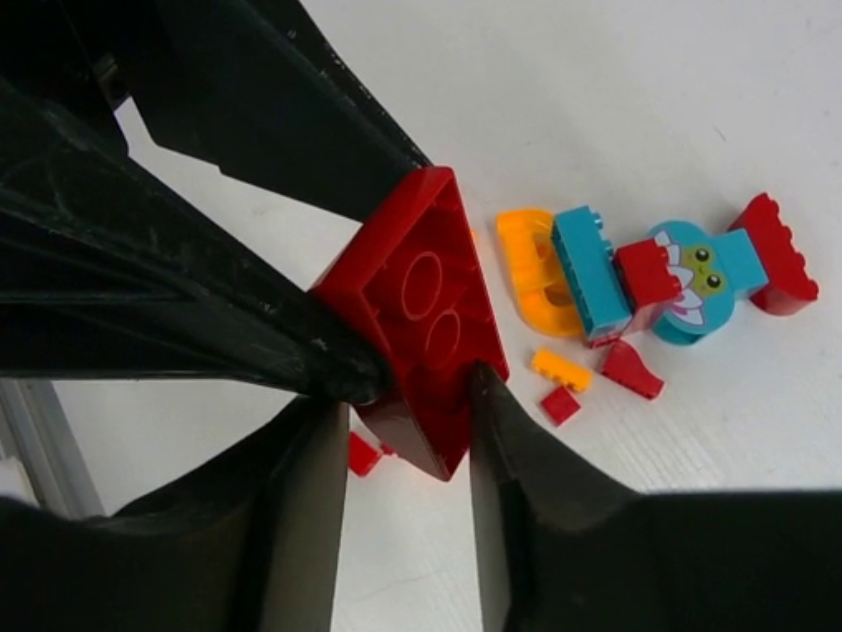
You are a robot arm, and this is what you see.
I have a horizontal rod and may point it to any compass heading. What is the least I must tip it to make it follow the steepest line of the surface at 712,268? 2 degrees
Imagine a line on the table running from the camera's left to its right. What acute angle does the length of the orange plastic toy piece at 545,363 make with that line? 27 degrees
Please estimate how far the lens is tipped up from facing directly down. 16 degrees
